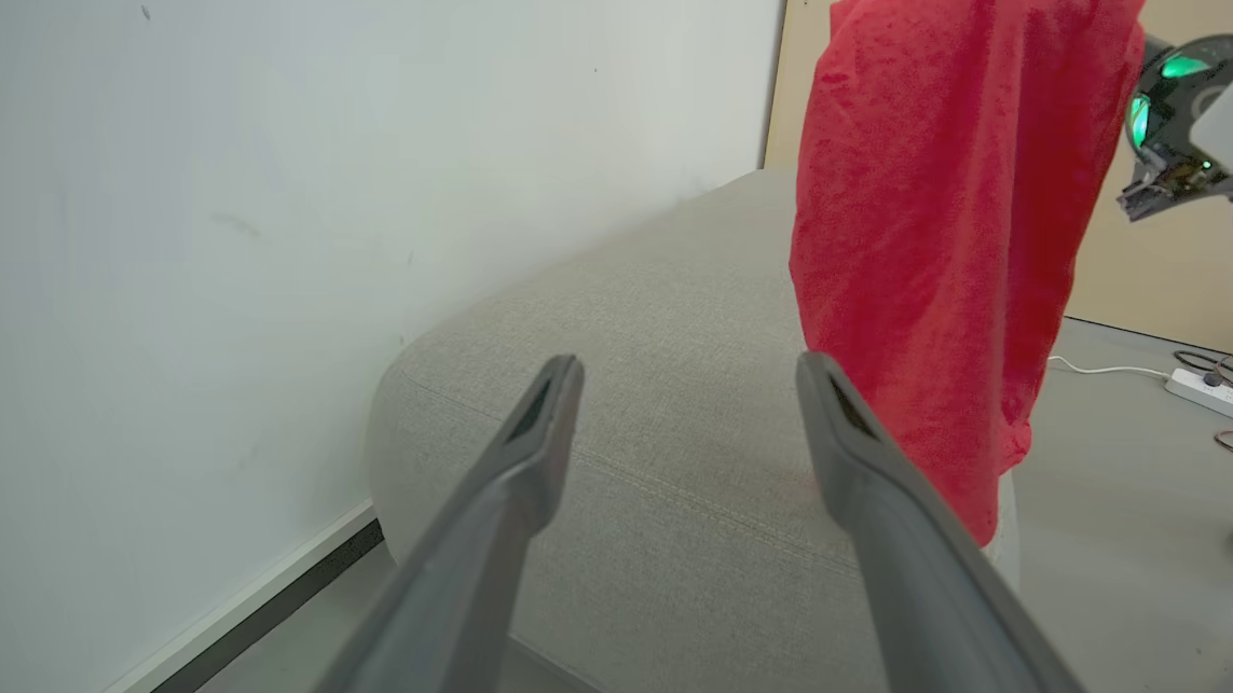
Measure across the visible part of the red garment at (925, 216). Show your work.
True size ≈ 12.4 cm
Edges: (798, 180), (1074, 260)
Size in pixels = √((1074 - 798)² + (260 - 180)²) = 287 px
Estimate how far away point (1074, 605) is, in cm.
65.0
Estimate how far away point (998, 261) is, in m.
0.212
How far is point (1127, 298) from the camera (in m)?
1.292
